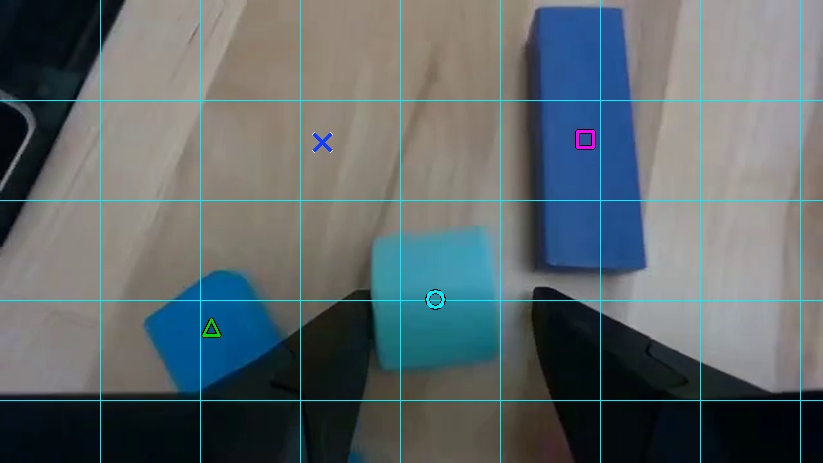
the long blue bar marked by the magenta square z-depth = 10.8 cm
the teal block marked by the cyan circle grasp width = 2.9 cm
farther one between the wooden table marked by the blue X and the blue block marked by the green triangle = the wooden table
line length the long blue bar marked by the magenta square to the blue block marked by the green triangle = 10.6 cm
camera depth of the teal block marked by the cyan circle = 9.6 cm
